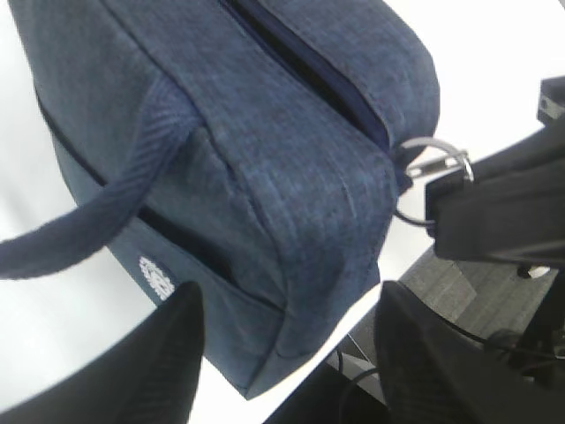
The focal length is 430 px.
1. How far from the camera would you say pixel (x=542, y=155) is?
~142 mm
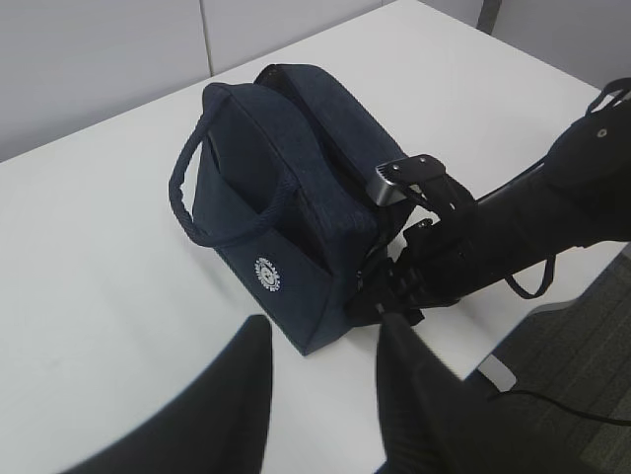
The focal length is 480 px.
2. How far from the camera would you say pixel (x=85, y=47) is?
~635 mm
